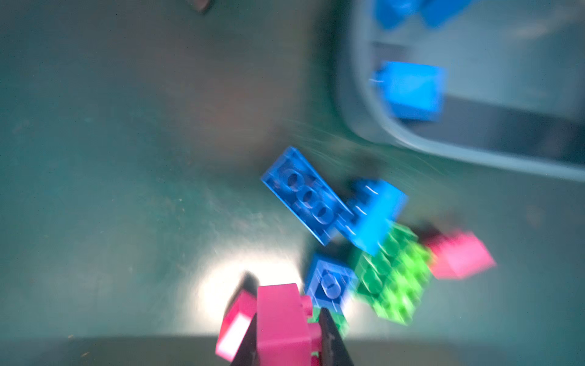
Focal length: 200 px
In normalised coordinates running from -1 at the left edge to +1 at the right edge, is the small pink lego at (462,257)'s horizontal coordinate negative or positive?

positive

If the blue brick at (291,178) were pushed sideways until it fit snugly against the small pink lego at (462,257), which way would it travel in the photo, left or right?

right

After a horizontal flip (left swapped with right), which half of the image would the green lego at (393,275) be in, right or left?

left

